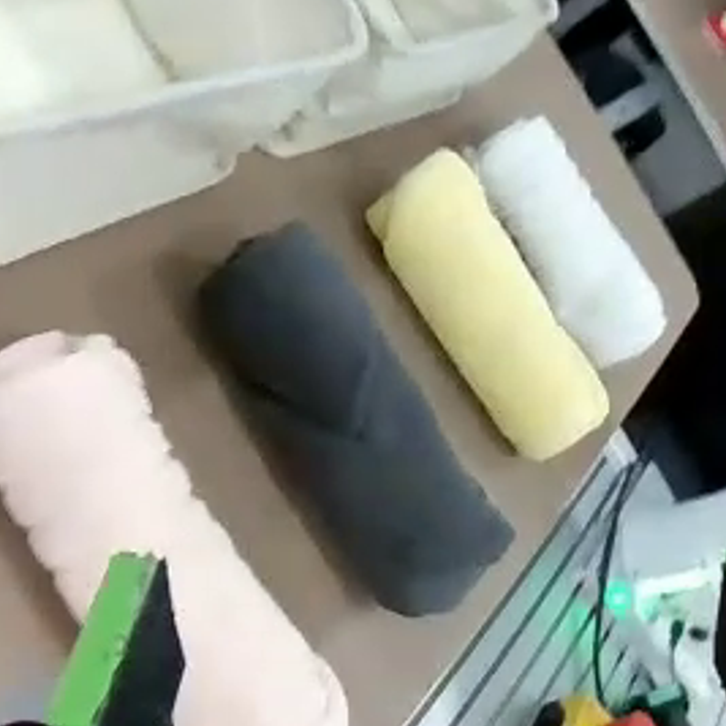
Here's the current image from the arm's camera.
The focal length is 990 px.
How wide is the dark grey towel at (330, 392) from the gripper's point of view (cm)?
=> It measures about 7.8 cm.
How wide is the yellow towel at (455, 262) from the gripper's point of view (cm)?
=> It measures about 7.2 cm.
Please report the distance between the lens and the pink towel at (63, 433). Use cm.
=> It's about 35.3 cm away.
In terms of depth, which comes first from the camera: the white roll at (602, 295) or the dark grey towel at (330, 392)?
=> The dark grey towel sits closer.
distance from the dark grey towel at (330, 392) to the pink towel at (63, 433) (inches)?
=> approx 6.0 in
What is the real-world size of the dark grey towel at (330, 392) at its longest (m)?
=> I'd put the dark grey towel at (330, 392) at 0.207 m.
